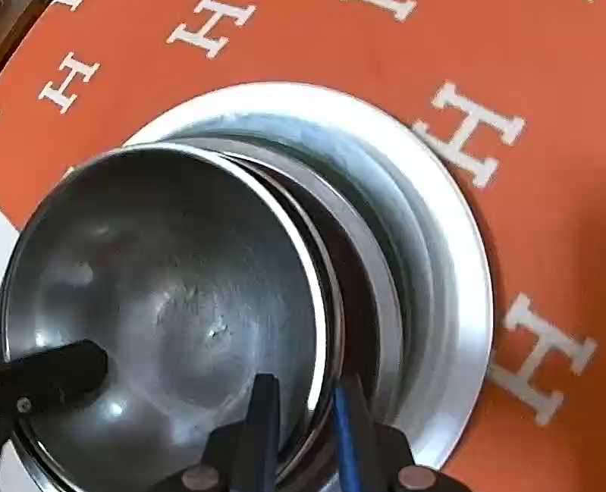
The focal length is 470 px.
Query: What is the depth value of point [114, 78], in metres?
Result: Approximately 0.282 metres.
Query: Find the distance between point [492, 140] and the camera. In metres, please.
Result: Roughly 0.208 metres.
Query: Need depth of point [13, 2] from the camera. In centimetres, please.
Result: 100.5 centimetres or so.
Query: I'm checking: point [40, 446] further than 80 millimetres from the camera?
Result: Yep.
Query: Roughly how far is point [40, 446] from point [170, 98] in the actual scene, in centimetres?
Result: I get 20.7 centimetres.
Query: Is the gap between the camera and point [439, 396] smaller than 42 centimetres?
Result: Yep.
